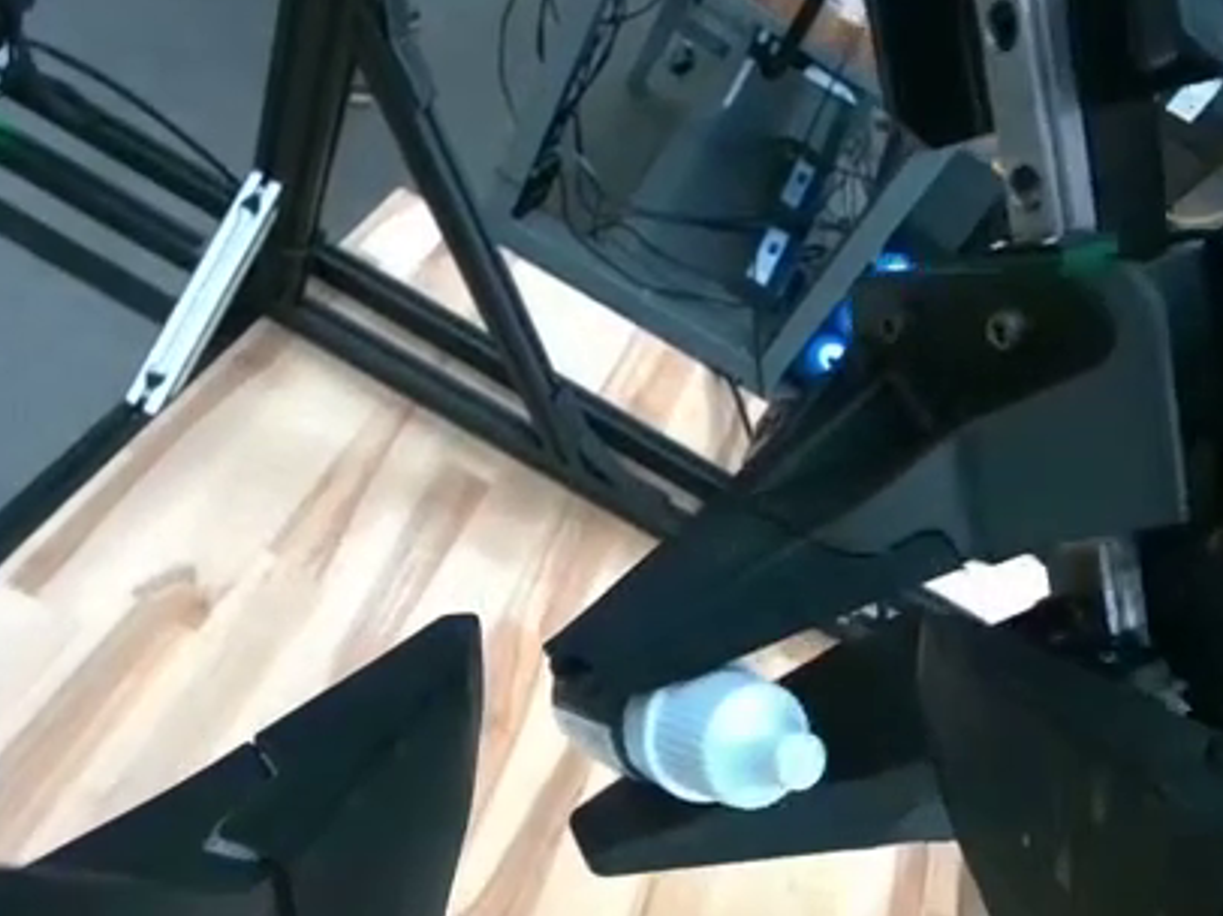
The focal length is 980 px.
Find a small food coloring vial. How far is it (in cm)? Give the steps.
Pixel: (712, 742)
Opposite edges: (678, 682), (711, 801)
Span in the image = √((711 − 678)² + (801 − 682)²) = 123 px
Real span ≈ 1.4 cm
Depth = focal length × real span ÷ span in the image = 980 × 1.4 ÷ 123 = 11.2 cm
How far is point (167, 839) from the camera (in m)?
0.06
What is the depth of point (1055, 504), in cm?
11.2
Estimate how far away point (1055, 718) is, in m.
0.09
